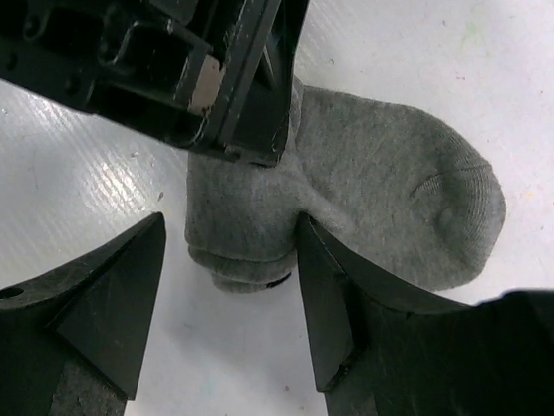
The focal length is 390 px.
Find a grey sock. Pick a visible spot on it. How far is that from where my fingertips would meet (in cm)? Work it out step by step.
Where the fingertips would meet: at (229, 225), depth ≈ 14.9 cm
Grey sock: at (398, 186), depth ≈ 16.9 cm
Ahead = object depth - fingertip depth = 16.9 - 14.9 = 2.0 cm
Right of the fingertips ≈ 7.2 cm
Down from the fingertips ≈ -1.4 cm
Distance = sqrt(ahead^2 + right^2 + down^2) = sqrt(2.0^2 + 7.2^2 + (-1.4)^2) = 7.6 cm
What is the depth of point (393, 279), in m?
0.087
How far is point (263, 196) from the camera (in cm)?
14.4
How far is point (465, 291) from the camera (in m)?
0.184
